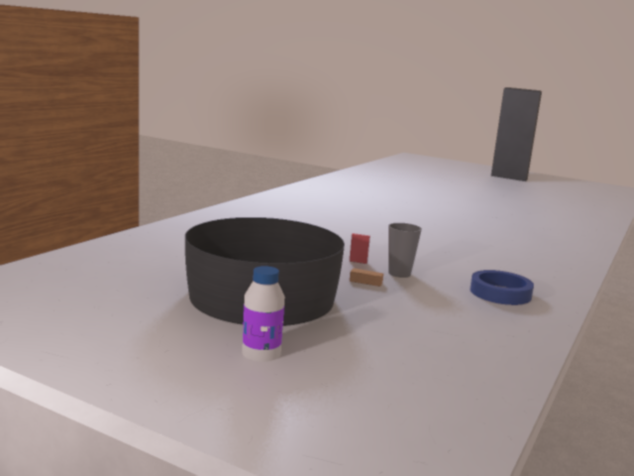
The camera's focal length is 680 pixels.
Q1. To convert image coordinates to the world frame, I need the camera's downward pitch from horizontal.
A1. Roughly 16 degrees.

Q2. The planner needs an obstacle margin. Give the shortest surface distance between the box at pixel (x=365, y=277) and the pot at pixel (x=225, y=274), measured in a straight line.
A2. Roughly 5.5 cm.

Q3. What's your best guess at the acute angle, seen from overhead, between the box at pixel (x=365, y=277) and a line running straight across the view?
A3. Roughly 17 degrees.

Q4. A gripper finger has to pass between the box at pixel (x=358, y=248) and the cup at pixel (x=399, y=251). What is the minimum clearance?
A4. Roughly 4.2 cm.

